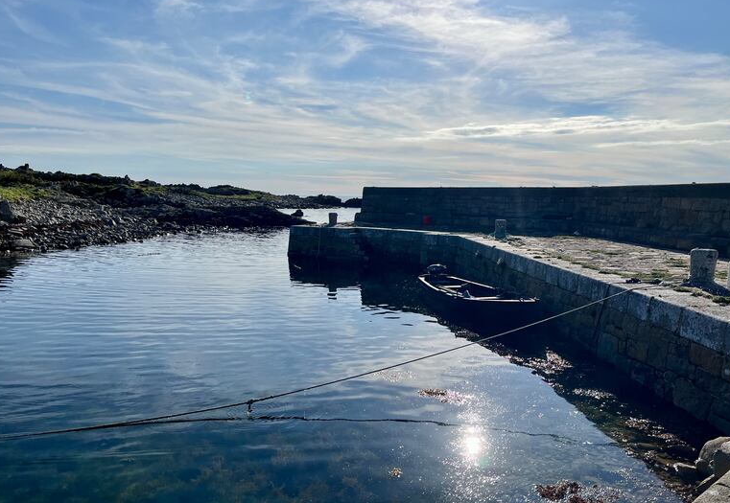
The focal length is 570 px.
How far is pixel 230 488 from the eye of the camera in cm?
587

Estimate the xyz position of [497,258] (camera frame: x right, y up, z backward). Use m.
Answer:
(3.69, -0.19, -16.04)

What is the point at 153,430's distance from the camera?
7180mm

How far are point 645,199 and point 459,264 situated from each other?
20.7ft

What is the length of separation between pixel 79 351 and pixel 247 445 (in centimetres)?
528

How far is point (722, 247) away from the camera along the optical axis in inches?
544

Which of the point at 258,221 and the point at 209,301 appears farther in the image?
the point at 258,221

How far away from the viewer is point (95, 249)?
25972 millimetres

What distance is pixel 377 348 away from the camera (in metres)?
11.7

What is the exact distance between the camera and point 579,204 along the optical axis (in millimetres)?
21408

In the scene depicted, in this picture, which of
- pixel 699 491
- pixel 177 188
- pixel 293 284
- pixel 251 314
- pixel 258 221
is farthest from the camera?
pixel 177 188

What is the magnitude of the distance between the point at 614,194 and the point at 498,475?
50.0 ft

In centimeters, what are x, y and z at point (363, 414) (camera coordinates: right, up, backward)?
(-3, -227, -797)

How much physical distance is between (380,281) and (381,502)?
613 inches

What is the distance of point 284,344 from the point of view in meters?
11.6

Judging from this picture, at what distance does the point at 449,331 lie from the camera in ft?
44.2

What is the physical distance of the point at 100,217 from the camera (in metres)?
35.5

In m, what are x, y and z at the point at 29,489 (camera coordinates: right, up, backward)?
(-3.38, -2.39, -5.71)

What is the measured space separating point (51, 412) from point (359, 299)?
10.7m

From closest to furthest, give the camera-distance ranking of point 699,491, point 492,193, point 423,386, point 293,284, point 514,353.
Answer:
point 699,491
point 423,386
point 514,353
point 293,284
point 492,193

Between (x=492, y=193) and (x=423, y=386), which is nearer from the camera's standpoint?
(x=423, y=386)

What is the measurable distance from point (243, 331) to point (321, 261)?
1239 centimetres

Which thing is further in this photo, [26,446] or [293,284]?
[293,284]
